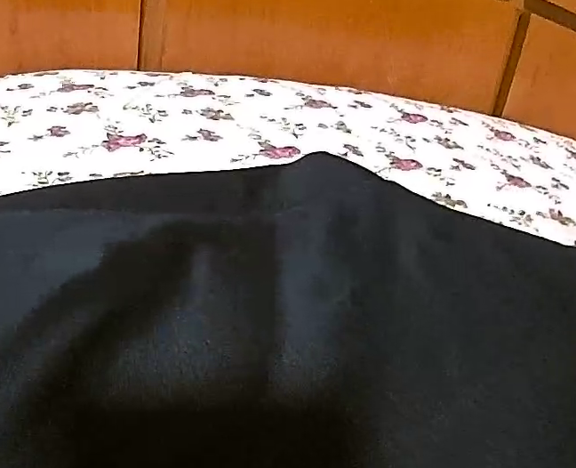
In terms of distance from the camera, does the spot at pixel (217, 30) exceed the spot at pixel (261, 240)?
Yes.
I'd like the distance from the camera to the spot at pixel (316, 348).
Roughly 0.162 meters.
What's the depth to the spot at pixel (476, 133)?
Roughly 0.494 meters.
